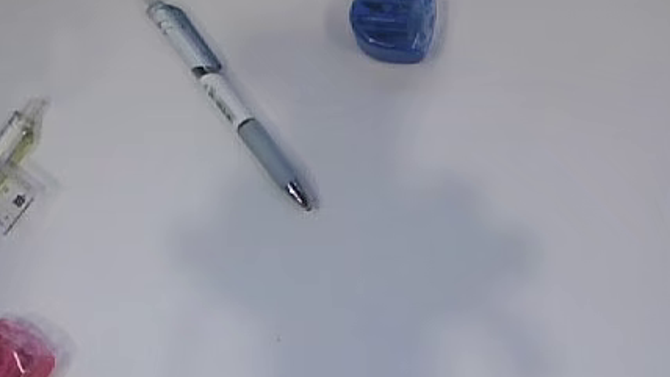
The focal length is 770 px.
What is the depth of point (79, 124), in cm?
41.1
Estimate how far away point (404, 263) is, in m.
0.37
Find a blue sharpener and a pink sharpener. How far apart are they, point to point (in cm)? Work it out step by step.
Blue sharpener: at (392, 21), depth ≈ 37.5 cm
Pink sharpener: at (8, 362), depth ≈ 38.3 cm
Gap across the image ≈ 25.3 cm
Depth gap = 38.3 − 37.5 = 0.8 cm
Total distance = √(gap across the image² + depth gap²) = √(25.3² + 0.8²) = 25.3 cm
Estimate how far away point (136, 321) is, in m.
0.39
